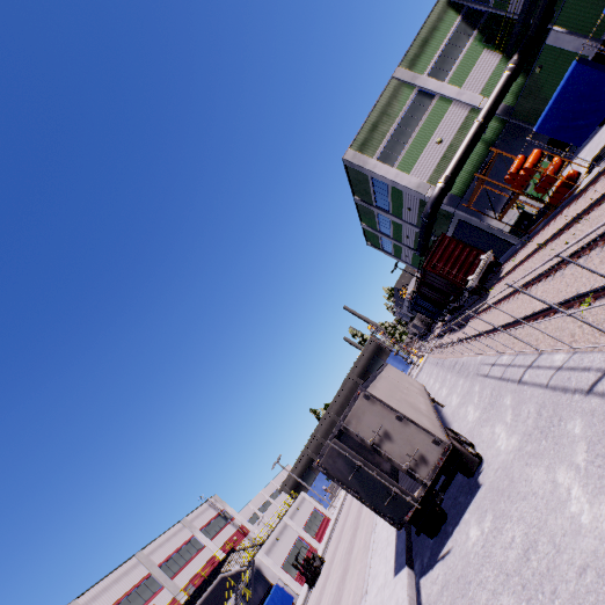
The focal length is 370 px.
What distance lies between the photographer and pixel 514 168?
1951 cm

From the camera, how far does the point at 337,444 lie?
10.2 meters

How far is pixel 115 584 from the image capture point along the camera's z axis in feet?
111

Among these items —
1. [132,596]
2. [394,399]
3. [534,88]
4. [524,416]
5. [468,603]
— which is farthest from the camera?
[132,596]

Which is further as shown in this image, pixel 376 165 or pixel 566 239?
pixel 376 165

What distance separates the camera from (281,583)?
33.7 metres

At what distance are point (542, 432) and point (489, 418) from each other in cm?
434

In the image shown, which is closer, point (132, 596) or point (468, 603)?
point (468, 603)

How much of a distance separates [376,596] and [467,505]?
441 centimetres

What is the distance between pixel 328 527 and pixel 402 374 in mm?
30138

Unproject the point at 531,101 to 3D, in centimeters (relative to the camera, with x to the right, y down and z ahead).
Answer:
(1592, -1398, 2523)

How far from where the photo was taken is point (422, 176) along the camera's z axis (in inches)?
1133

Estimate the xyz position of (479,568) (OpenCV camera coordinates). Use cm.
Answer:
(365, 546, 775)

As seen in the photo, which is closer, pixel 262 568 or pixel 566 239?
pixel 566 239

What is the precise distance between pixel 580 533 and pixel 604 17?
80.1ft

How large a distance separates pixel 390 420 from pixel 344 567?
15.7 metres

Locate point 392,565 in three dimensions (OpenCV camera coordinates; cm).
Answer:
(283, 820, 1181)

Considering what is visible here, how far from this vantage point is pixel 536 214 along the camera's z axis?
2425cm

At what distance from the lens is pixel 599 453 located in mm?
5770

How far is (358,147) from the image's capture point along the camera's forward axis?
30443 mm

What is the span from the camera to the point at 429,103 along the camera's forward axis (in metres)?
29.6

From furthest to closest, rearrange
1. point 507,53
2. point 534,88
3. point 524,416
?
point 507,53 → point 534,88 → point 524,416

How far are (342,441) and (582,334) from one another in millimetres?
8947
